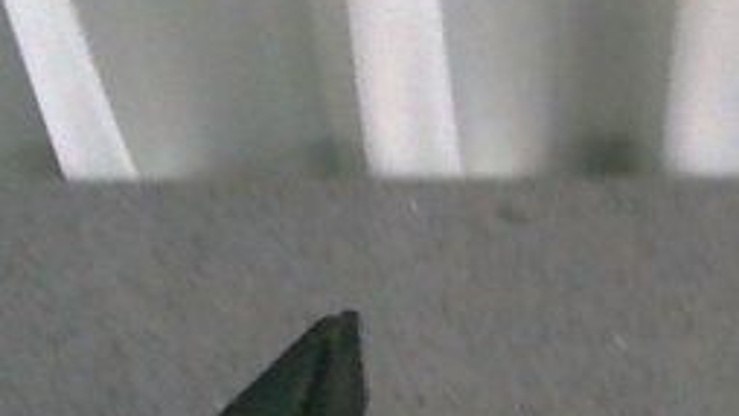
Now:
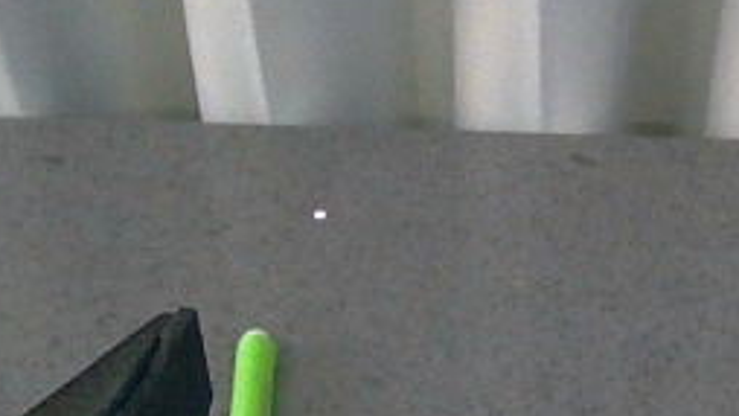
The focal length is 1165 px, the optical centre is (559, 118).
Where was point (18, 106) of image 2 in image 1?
out of view
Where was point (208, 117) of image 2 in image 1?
[67, 173]
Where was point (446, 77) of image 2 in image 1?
[353, 108]
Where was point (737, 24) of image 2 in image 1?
[693, 43]
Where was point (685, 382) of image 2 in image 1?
out of view
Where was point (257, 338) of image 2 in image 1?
out of view
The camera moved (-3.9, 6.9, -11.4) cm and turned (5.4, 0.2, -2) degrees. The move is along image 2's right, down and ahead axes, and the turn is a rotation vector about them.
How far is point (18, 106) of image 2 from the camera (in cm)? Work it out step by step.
Match in image 1: out of view, so can't triangulate
Depth by eye ≈ 64.6 cm
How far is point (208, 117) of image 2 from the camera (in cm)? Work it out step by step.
Match in image 1: (67, 173)
Lens distortion: small
With the camera's turn undone = (67, 173) rotated by (-5.4, -0.2, 2) degrees = (55, 266)
Disparity in x = 55 − 208 = -153 px
Pixels from centre = 55 − 559 = -504 px
Depth = (focal length × move right − pixels from centre × move ahead) ÷ disparity = (1165 × (-3.9) − (-504) × (-11.4)) ÷ (-153) = (-4543.5 − 5745.6) ÷ (-153) = -10289.1 ÷ (-153) = 67.2 cm
